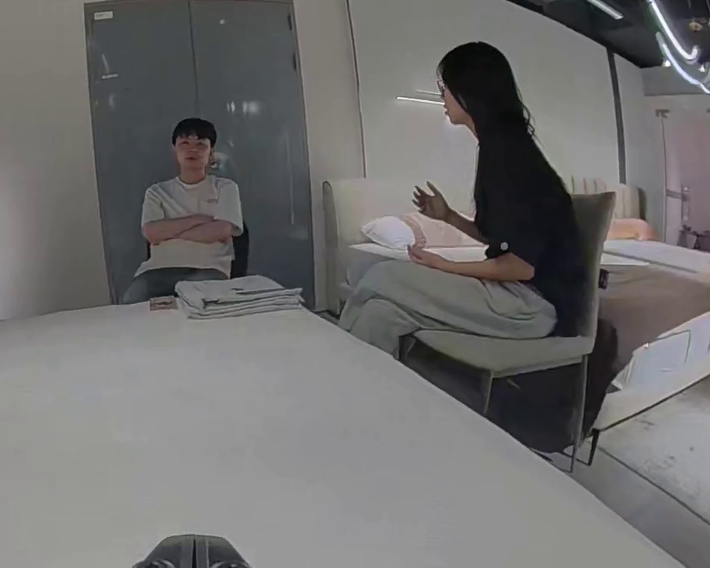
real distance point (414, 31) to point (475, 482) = 368cm
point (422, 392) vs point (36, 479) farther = point (422, 392)
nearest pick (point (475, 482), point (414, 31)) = point (475, 482)
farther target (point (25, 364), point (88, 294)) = point (88, 294)
